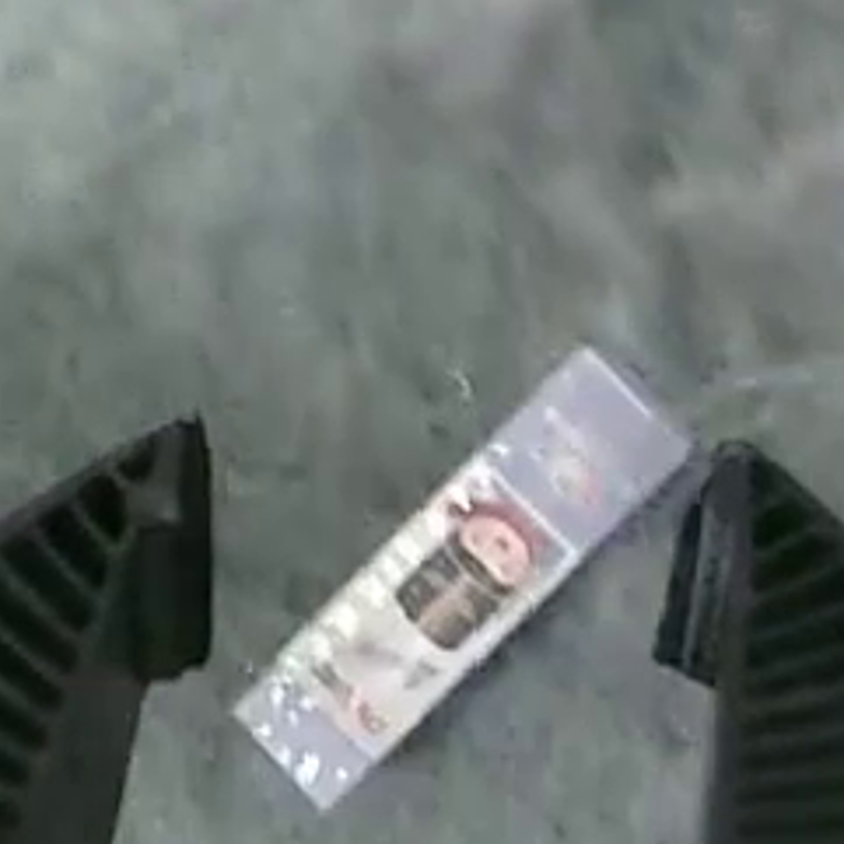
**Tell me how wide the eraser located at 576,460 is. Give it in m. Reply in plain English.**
The real-world width of the eraser located at 576,460 is close to 0.017 m.

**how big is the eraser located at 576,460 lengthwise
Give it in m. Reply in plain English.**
From one end to the other, the eraser located at 576,460 is roughly 0.063 m.

